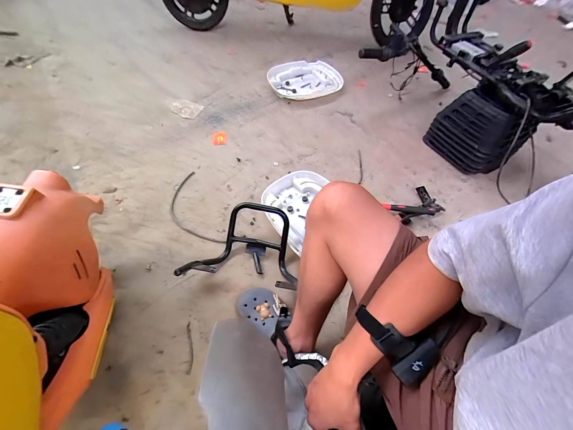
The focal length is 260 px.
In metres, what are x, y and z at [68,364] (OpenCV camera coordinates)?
(-0.358, 0.245, 0.419)

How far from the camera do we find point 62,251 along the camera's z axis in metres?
0.412

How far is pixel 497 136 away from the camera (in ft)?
2.914

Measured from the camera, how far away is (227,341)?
34.9 cm

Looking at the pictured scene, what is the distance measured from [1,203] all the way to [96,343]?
27.8cm

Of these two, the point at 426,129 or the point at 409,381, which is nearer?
the point at 409,381

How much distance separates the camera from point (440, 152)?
104.9cm

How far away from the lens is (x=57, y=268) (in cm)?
40.2

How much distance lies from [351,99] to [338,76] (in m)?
0.161

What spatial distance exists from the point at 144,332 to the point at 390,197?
860 mm

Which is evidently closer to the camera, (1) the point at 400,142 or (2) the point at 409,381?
(2) the point at 409,381

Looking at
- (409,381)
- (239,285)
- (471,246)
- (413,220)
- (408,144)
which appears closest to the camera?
(471,246)

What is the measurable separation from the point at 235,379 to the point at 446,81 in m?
1.567

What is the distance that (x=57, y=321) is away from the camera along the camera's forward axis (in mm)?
384

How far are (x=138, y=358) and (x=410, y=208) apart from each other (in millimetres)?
884

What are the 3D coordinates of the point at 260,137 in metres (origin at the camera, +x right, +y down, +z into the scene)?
(-0.106, -0.317, 1.048)

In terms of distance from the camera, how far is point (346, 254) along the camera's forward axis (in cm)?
41.7

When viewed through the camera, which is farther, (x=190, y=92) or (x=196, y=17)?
(x=196, y=17)

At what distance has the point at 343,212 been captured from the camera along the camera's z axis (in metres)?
0.399

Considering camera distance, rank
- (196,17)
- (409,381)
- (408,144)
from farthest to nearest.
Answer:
(196,17), (408,144), (409,381)

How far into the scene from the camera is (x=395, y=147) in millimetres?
1098

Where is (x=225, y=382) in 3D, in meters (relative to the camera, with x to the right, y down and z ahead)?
(-0.064, 0.175, 0.267)

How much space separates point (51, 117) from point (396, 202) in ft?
4.493
